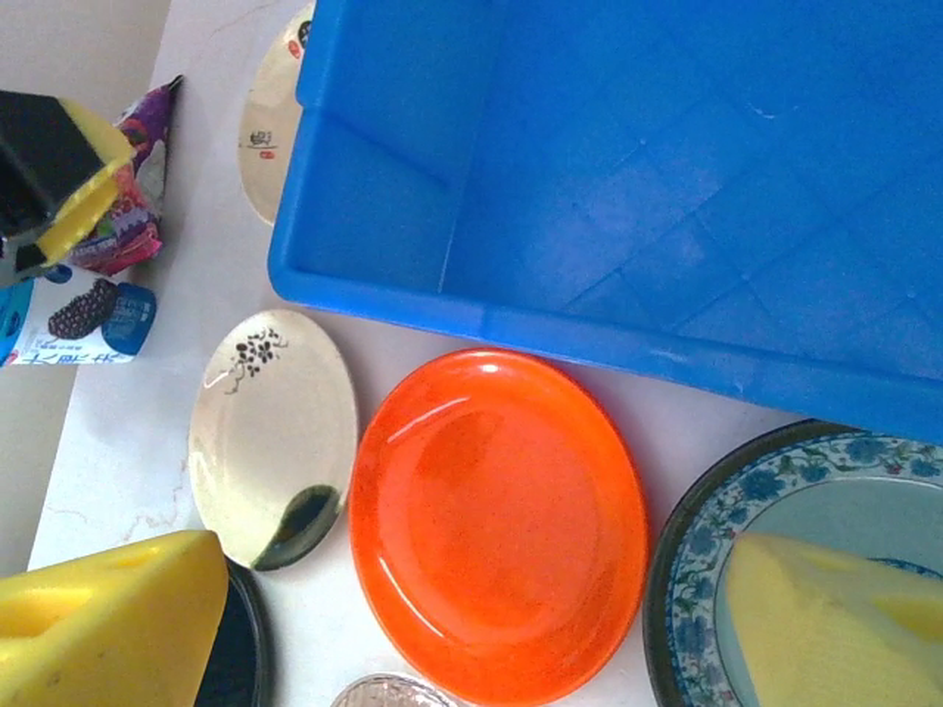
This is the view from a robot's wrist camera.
Which edge of the photo, right or left, is the blue bin located at 675,190 nearer to?
=> right
Which way, left or right, should the blue bin located at 675,190 be pushed, as seen from the camera, to bring it to the middle of the picture?
=> left
